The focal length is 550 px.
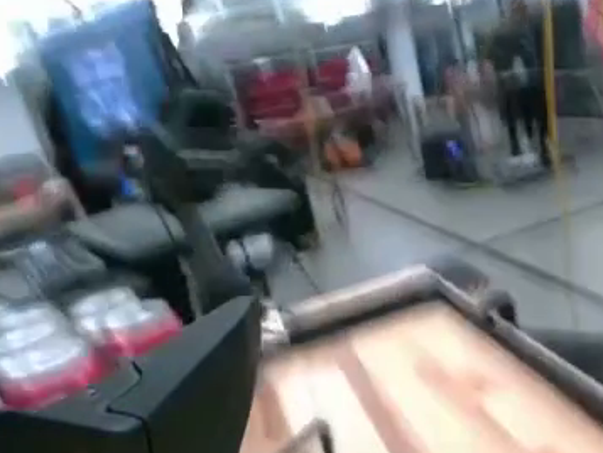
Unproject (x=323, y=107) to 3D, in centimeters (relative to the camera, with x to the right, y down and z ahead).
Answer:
(19.9, -99.0, 457.7)

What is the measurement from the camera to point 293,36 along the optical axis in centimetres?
442.0

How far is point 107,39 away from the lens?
4.959 feet

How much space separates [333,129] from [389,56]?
2.532ft

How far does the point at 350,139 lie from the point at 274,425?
413.7cm

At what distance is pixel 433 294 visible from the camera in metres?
0.94

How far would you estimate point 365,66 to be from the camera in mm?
4564

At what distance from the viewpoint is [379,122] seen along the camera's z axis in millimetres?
4695

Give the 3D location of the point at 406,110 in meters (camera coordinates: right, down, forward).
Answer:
(0.907, -0.995, 4.615)

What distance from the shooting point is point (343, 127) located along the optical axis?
4.67 metres

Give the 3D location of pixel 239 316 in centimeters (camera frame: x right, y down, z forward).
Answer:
(-1.0, 1.5, 9.4)

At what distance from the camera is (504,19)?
13.687 feet

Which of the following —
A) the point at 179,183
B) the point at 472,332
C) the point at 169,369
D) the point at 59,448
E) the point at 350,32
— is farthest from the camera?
the point at 350,32

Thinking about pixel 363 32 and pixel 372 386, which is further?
pixel 363 32

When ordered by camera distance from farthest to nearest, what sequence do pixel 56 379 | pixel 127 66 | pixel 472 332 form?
pixel 127 66 → pixel 472 332 → pixel 56 379

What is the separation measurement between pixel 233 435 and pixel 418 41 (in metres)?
4.76

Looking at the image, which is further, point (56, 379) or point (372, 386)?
point (372, 386)

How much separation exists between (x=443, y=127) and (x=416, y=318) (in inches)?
154.94

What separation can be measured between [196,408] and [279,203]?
63.7 centimetres

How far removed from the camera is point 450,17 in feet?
14.28

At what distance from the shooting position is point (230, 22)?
429.3cm

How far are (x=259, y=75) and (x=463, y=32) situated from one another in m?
1.70

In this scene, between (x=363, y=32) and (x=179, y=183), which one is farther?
(x=363, y=32)
